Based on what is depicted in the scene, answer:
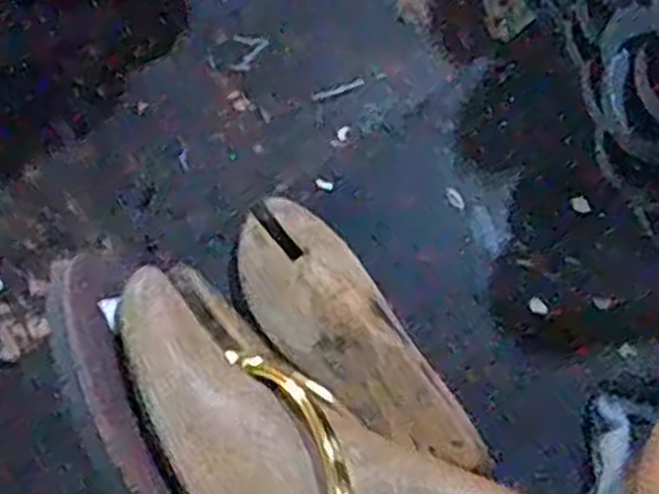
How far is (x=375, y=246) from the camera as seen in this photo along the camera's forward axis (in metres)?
0.610

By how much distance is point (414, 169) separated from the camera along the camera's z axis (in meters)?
0.632

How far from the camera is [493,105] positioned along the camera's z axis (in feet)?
2.077

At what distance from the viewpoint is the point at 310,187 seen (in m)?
0.631

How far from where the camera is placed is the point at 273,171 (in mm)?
644

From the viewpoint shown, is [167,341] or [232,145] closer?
[167,341]

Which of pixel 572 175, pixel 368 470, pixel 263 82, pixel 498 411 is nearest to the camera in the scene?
pixel 368 470

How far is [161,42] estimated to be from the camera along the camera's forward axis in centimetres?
68.4

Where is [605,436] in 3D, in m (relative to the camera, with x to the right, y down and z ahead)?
(0.182, 0.125, 0.551)

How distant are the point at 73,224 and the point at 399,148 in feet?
0.847

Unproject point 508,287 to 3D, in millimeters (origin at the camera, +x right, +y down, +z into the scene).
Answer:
(129, 30, 603)

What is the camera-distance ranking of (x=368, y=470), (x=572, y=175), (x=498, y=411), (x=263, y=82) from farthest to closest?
(x=263, y=82), (x=572, y=175), (x=498, y=411), (x=368, y=470)

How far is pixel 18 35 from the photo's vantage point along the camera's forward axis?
64.0 centimetres

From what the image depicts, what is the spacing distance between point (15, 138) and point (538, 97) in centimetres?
40.3

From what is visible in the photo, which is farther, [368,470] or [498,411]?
[498,411]

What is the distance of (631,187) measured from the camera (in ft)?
1.977

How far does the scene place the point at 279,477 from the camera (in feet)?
0.792

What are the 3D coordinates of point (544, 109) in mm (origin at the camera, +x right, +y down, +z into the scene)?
(158, -101, 620)

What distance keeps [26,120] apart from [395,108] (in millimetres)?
290

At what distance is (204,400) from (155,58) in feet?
1.592

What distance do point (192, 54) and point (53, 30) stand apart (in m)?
0.111

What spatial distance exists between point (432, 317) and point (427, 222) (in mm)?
73

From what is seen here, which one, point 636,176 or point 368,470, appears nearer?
point 368,470
